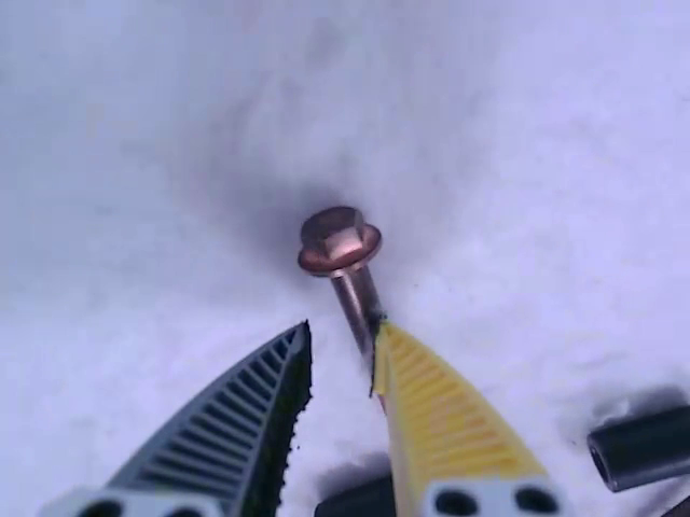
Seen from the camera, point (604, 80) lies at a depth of 4.4 in.
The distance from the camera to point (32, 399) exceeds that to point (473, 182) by 0.9 in.
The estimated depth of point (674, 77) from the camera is 4.4 in.
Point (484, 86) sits 4.4 in from the camera.
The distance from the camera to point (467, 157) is 4.7 in.
